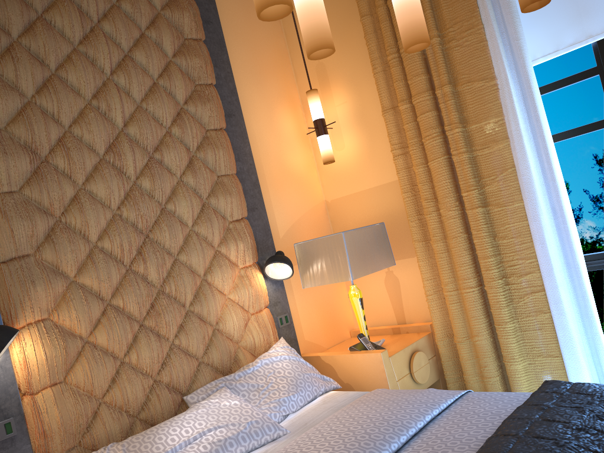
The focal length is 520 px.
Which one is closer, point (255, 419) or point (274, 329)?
point (255, 419)

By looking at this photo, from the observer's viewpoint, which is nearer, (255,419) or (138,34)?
(255,419)

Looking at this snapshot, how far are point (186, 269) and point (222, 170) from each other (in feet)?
2.29

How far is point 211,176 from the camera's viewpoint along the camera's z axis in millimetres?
3162

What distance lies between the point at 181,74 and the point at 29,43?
0.86 m

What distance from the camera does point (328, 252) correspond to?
3.21 m

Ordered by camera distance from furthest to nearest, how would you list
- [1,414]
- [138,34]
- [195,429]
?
[138,34] → [195,429] → [1,414]

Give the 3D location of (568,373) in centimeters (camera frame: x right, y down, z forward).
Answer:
(148, 75, 289)

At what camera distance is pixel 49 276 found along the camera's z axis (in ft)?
7.77

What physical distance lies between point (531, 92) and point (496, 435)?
75.3 inches

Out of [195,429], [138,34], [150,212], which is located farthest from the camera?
[138,34]

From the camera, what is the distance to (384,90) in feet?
11.0

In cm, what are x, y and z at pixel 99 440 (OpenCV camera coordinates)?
(-93, 93, 239)

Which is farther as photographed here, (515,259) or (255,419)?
(515,259)

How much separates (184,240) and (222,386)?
0.83 metres

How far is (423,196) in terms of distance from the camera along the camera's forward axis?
3258 mm

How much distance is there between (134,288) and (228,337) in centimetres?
67

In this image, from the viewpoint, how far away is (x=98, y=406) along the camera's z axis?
2.45 m

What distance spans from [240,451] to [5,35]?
2.20 meters

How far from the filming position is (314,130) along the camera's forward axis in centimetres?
402

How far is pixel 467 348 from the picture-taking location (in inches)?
127

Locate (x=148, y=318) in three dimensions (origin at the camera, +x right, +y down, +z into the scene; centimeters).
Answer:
(-79, 42, 270)

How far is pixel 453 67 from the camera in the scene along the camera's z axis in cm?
308
